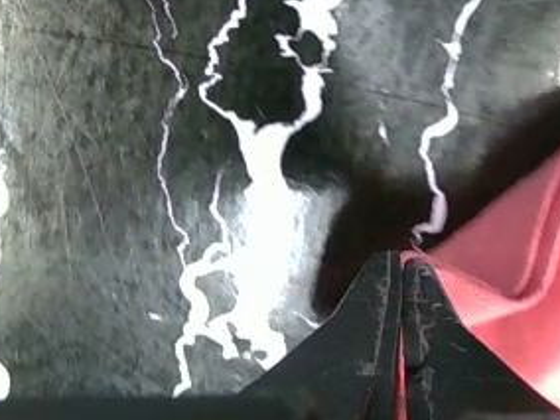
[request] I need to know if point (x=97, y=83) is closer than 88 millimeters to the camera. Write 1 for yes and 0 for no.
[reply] 0
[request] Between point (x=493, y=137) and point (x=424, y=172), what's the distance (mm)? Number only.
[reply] 17
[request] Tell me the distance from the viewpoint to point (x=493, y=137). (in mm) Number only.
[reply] 163
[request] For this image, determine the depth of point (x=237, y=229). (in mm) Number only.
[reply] 168
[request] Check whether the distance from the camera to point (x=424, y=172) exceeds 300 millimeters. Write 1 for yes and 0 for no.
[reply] 0
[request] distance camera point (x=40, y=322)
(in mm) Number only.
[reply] 174
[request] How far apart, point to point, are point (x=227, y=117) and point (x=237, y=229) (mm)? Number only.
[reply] 26
